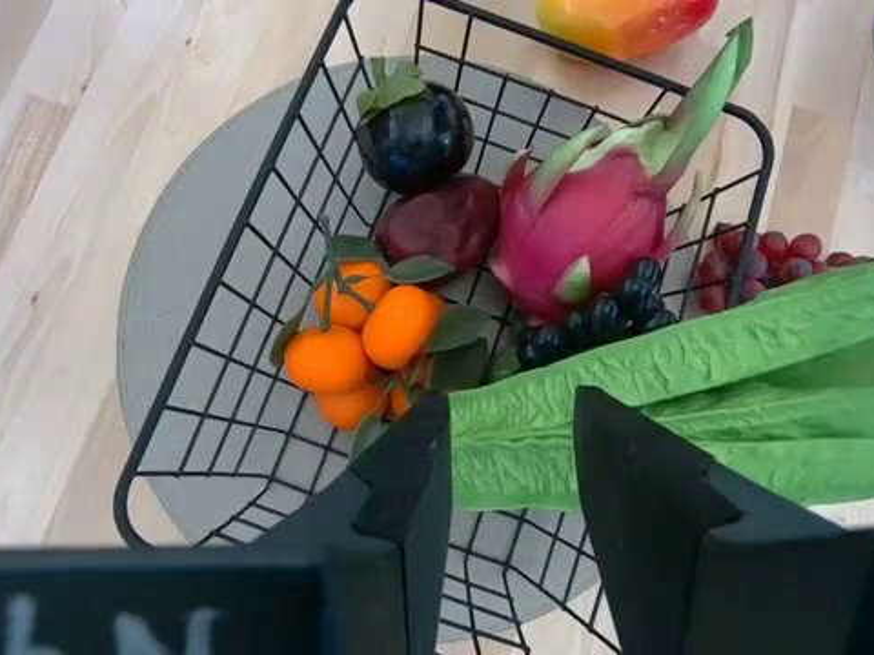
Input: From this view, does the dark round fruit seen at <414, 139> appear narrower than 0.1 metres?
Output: Yes
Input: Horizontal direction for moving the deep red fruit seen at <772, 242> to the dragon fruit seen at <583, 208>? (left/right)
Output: left
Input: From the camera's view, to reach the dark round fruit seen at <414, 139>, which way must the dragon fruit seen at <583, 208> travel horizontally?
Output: left
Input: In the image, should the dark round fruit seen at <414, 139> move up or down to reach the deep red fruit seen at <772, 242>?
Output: down
